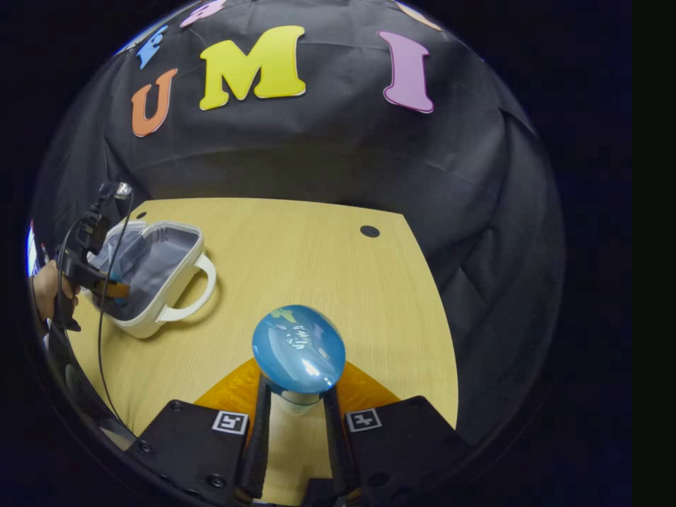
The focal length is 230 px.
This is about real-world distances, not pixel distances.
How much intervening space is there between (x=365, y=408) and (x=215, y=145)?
2.665 feet

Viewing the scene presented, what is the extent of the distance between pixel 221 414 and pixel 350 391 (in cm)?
6.2

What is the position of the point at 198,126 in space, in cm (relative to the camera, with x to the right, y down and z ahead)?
(-41.5, -49.2, 54.3)

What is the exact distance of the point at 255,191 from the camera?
2.407ft

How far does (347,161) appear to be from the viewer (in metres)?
0.66

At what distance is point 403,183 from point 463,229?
331mm

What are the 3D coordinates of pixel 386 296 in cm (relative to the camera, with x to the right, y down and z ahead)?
(10.1, 9.5, 45.8)

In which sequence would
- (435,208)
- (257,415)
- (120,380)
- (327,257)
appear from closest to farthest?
(257,415) → (120,380) → (327,257) → (435,208)

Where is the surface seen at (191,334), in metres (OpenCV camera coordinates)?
(-0.251, 0.157, 0.319)

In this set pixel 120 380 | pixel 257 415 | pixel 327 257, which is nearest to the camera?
pixel 257 415

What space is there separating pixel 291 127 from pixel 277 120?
0.159 ft

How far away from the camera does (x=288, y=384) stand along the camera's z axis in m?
0.07

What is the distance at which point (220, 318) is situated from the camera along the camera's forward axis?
14.07 inches

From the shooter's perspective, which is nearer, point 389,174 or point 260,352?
point 260,352

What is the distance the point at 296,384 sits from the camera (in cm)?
7.1

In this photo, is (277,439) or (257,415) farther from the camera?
(277,439)

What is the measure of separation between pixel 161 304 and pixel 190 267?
105mm

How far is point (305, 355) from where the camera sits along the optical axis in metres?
0.08

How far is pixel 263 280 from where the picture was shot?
448 millimetres

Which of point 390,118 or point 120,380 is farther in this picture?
point 390,118

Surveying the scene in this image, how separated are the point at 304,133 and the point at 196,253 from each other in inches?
19.28

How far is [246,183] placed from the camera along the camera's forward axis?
710 millimetres

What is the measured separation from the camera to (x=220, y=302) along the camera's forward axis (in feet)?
1.26
